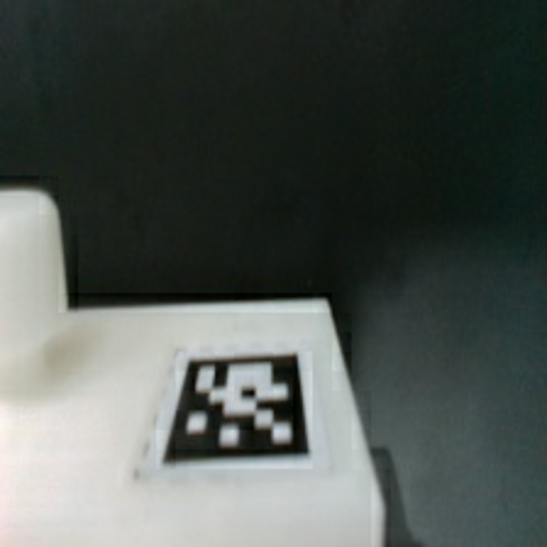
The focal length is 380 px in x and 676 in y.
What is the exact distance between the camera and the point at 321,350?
7.4cm

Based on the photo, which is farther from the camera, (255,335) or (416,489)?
(416,489)

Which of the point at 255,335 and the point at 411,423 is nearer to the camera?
the point at 255,335

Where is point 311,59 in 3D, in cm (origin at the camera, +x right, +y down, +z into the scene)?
(0.8, -2.6, 8.5)

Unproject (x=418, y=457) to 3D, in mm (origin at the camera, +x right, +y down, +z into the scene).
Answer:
(37, 28, 101)

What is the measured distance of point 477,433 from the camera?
100 mm

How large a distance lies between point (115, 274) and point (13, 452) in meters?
0.039

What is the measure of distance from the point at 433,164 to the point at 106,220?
0.076m

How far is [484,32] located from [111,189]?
0.086m

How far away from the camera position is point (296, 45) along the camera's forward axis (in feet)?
0.279

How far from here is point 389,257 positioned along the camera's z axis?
9.3 cm

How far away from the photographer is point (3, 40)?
0.083 m

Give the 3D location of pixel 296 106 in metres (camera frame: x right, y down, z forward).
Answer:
(0.004, -0.021, 0.087)

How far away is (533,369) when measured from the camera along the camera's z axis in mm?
98

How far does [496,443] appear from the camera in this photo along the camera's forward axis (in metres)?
0.101

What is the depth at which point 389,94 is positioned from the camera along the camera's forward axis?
0.087 m

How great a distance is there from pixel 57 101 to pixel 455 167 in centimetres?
9.0

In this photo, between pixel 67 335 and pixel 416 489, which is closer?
pixel 67 335

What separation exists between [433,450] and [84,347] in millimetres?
84

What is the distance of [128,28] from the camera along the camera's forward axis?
0.274ft

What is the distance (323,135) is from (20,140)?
2.69 inches
